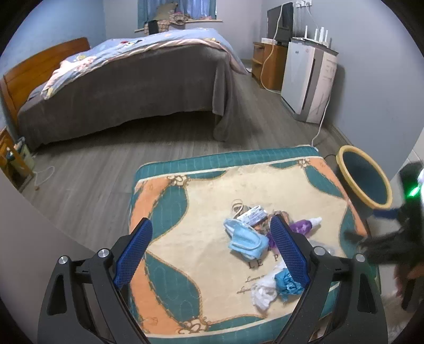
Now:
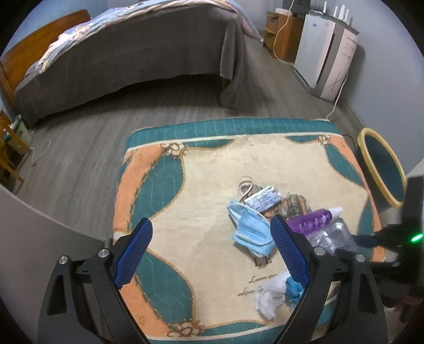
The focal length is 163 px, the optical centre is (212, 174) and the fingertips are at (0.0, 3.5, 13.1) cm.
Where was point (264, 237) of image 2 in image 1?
[254, 243]
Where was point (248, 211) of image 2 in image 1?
[240, 224]
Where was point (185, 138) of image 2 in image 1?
[187, 171]
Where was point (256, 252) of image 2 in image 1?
[248, 255]
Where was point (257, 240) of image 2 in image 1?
[248, 246]
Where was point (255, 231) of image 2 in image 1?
[246, 239]
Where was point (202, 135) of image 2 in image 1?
[200, 168]
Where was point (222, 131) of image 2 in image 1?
[217, 164]
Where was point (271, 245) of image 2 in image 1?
[260, 249]
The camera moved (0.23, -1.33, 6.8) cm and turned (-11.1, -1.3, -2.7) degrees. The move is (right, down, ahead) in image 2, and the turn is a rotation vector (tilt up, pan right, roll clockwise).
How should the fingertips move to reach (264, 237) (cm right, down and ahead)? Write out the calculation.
Match in image 1: (254, 243)
Lens distortion: too large to triangulate
Estimated depth ≈ 18.9 cm
Right of the camera ≈ 6.6 cm
Down from the camera ≈ 8.0 cm
From the fingertips = (right, down, depth) − fingertips = (6.6, 8.0, 18.9) − (0.0, 3.5, 13.1) = (6.6, 4.5, 5.8) cm
Would the fingertips close on that exact spot? no
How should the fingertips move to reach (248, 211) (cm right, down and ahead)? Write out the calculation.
Match in image 1: (240, 224)
Lens distortion: too large to triangulate
Estimated depth ≈ 20.8 cm
Right of the camera ≈ 4.8 cm
Down from the camera ≈ 4.8 cm
From the fingertips = (right, down, depth) − fingertips = (4.8, 4.8, 20.8) − (0.0, 3.5, 13.1) = (4.8, 1.3, 7.7) cm
Would the fingertips close on that exact spot? no
